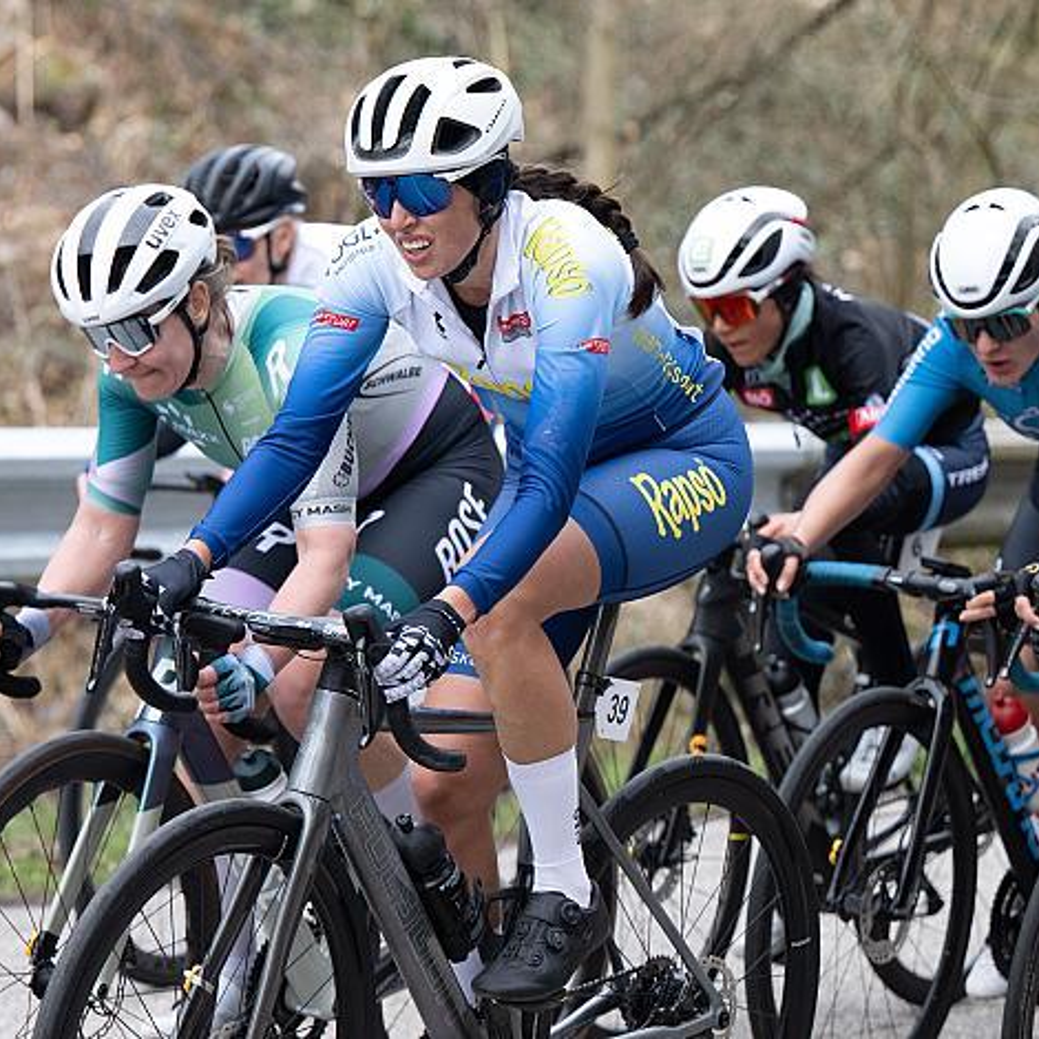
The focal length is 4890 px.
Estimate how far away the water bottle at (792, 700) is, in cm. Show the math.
Endpoints: (771, 654), (808, 734)
Physical size ≈ 25.1 cm
Size in the image = √((808 - 771)² + (734 - 654)²) = 88 px
Depth = focal length × physical size / size in the image = 4890 × 25.1 / 88 = 1394.8 cm
